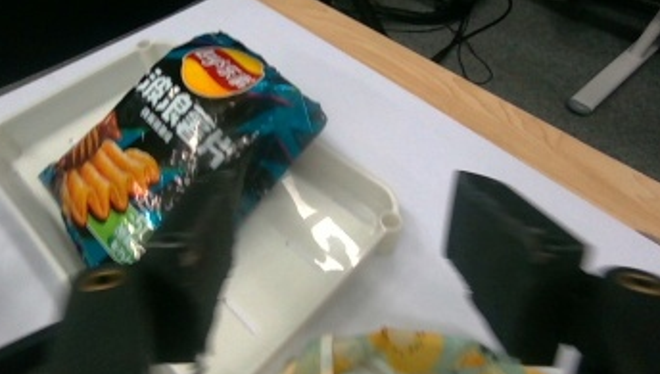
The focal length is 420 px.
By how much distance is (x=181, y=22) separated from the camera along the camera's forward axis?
0.50 meters

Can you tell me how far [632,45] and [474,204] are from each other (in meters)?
1.70

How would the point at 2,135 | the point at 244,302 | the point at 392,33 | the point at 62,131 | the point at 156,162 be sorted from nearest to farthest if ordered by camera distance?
the point at 156,162 < the point at 244,302 < the point at 2,135 < the point at 62,131 < the point at 392,33

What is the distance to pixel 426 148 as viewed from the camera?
0.39m

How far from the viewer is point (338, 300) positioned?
303mm

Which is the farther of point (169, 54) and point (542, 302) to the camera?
point (169, 54)

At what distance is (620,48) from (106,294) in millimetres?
1826

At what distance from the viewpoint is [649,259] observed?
0.33 meters

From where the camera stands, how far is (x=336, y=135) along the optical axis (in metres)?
0.40

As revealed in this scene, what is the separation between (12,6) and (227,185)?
1.28 m

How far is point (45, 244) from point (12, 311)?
0.06 metres

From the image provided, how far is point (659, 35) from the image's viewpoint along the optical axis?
1.36 m

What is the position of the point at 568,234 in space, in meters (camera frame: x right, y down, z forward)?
(0.040, 0.008, 0.073)

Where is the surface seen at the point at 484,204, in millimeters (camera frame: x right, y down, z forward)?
(31, 3, 86)

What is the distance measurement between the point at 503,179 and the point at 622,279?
31.8 cm

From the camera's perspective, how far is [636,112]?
131.2cm

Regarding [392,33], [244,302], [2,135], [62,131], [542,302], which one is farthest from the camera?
[392,33]

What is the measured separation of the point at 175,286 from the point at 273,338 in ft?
0.76

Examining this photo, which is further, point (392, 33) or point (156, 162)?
point (392, 33)

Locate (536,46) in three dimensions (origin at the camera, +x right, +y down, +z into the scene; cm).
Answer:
(71.3, -48.8, 149.3)

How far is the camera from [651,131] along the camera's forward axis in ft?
4.16

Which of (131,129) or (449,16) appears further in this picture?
(449,16)

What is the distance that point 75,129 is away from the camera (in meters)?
0.39
